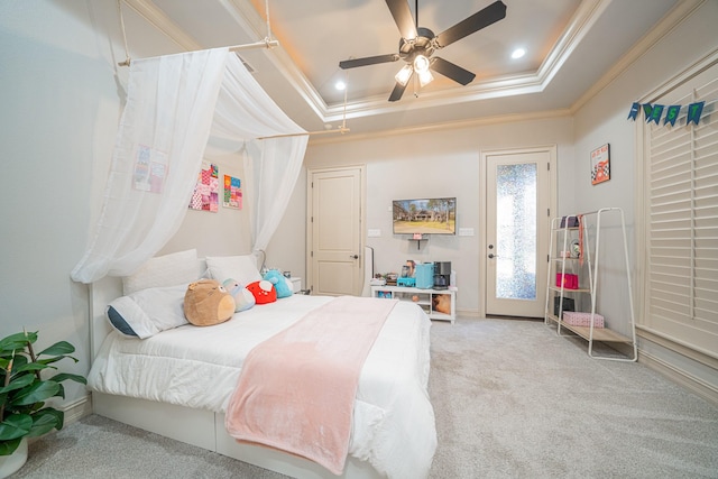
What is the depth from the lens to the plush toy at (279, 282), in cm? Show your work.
Opposite edges: (268, 269), (288, 297)
Actual size across the line of sight ≈ 34.5 cm
Apparent size = √((288 - 268)² + (297 - 269)²) = 34 px
Focal length ≈ 250 px
Distance = focal length × actual size / apparent size = 250 × 34.5 / 34 = 253.7 cm
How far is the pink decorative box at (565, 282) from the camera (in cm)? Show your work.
Opposite edges: (555, 280), (578, 280)
Actual size across the line of sight ≈ 26.7 cm
Apparent size = 578 - 555 = 23 px
Distance = focal length × actual size / apparent size = 250 × 26.7 / 23 = 290.2 cm
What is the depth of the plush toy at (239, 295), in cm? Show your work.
Opposite edges: (230, 278), (245, 310)
Actual size across the line of sight ≈ 28.3 cm
Apparent size = √((245 - 230)² + (310 - 278)²) = 35 px
Distance = focal length × actual size / apparent size = 250 × 28.3 / 35 = 202.1 cm
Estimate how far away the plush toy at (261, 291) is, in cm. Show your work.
Opposite edges: (246, 287), (275, 287)
Actual size across the line of sight ≈ 26.9 cm
Apparent size = 275 - 246 = 29 px
Distance = focal length × actual size / apparent size = 250 × 26.9 / 29 = 231.9 cm
